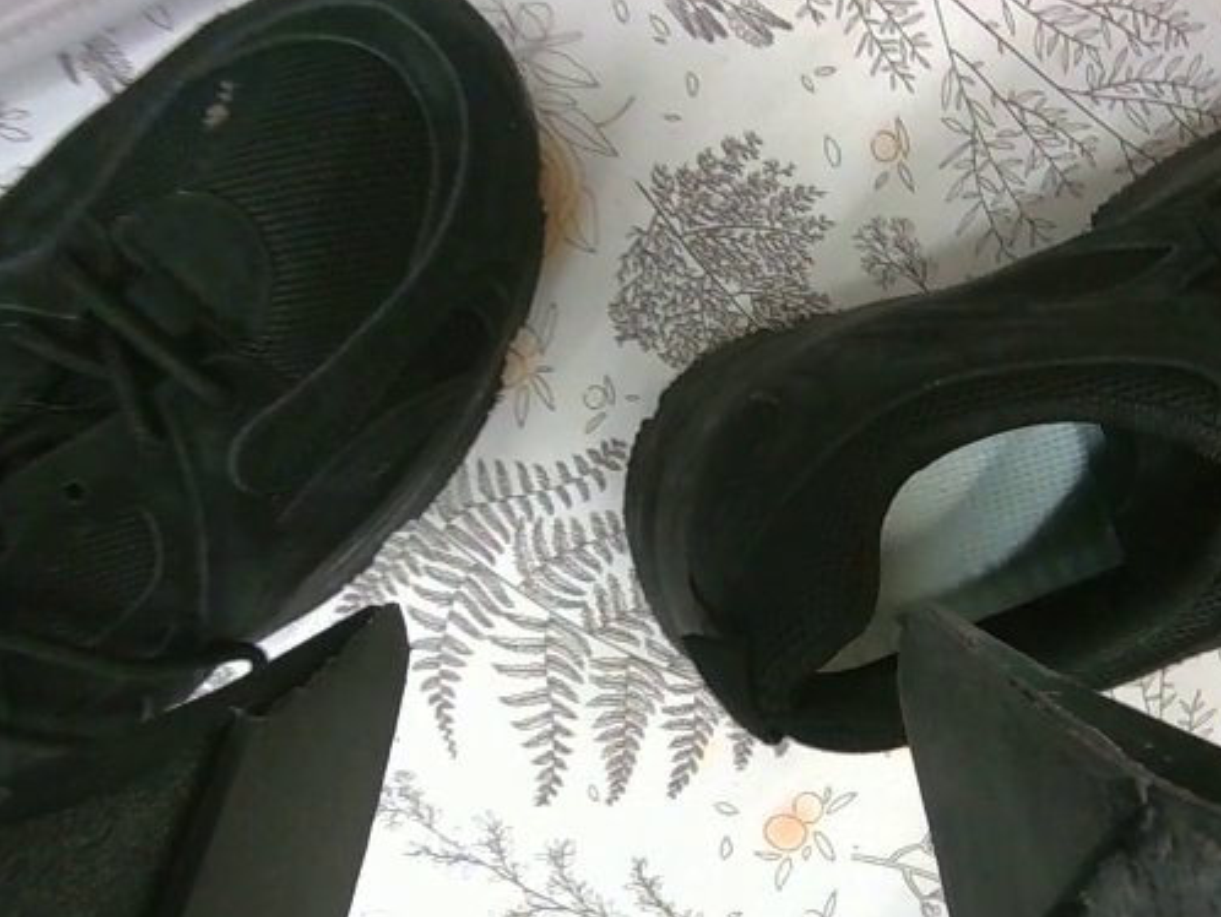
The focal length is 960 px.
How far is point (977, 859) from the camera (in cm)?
11.0
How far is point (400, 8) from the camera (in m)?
0.181
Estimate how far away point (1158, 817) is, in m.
0.071
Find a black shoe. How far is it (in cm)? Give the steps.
Pixel: (199, 359)
Endpoints: (14, 188), (309, 607)
Apparent size = √((309 - 14)² + (607 - 188)²) = 512 px
Physical size ≈ 10.4 cm
Distance = focal length × physical size / apparent size = 960 × 10.4 / 512 = 19.5 cm
